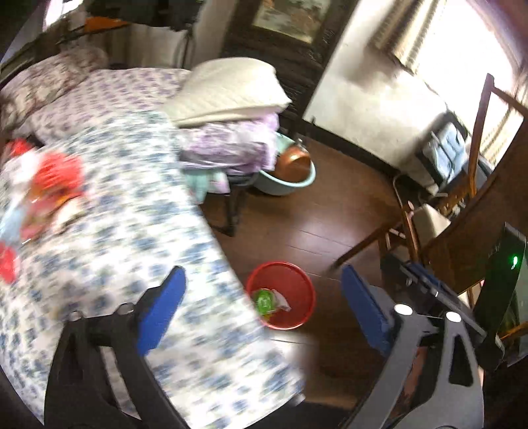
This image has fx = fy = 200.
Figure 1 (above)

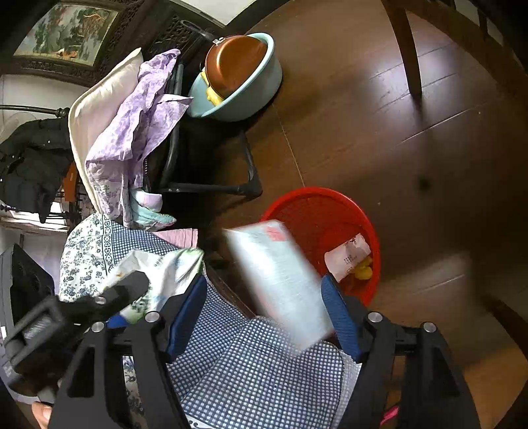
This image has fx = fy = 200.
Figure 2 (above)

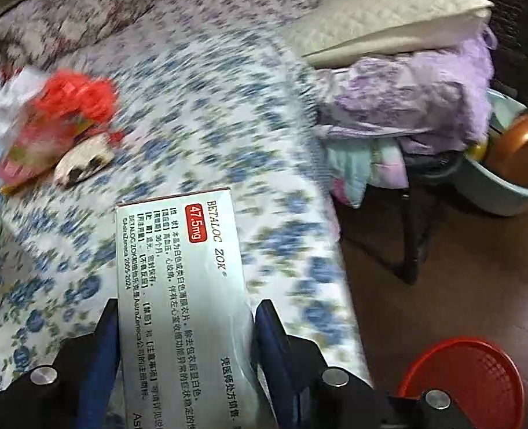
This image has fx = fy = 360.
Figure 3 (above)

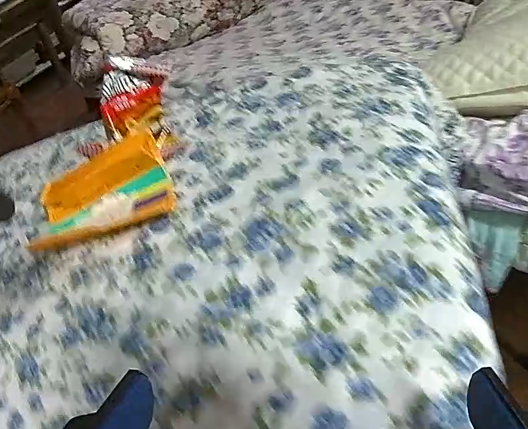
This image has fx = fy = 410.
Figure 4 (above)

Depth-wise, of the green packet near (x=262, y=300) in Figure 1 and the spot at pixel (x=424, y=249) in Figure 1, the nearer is the spot at pixel (x=424, y=249) in Figure 1.
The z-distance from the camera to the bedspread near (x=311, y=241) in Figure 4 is 0.207 m.
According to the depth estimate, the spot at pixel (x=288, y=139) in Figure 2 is 0.523 m from the camera.
